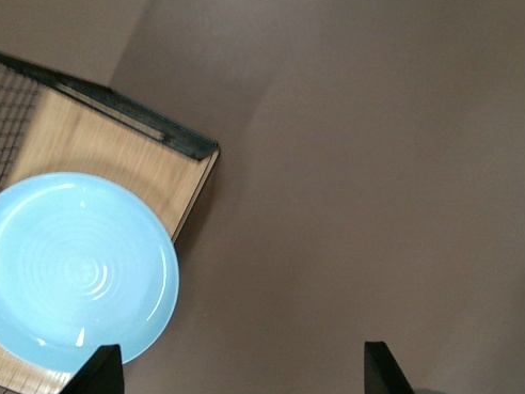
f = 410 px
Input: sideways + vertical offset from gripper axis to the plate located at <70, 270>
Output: 16.5 cm to the left and 2.7 cm down
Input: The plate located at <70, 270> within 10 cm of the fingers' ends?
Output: nope
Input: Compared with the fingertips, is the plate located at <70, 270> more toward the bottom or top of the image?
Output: top
